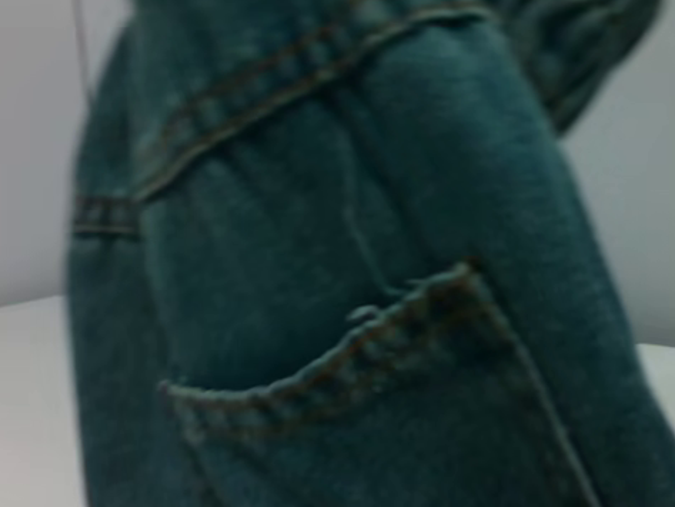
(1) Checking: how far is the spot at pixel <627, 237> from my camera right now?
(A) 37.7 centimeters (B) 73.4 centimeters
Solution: B
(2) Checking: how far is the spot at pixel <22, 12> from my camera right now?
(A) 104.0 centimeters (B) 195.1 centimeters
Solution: A
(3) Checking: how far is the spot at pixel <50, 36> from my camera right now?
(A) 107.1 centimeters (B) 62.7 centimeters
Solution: A
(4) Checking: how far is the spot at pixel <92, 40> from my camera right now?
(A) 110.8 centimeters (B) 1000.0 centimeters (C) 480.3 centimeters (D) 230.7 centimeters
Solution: A
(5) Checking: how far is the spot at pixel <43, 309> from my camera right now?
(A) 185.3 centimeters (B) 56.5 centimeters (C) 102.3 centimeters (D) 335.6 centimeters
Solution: C
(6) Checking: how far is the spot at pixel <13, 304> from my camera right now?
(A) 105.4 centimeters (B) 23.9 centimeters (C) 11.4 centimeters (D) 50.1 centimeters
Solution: A
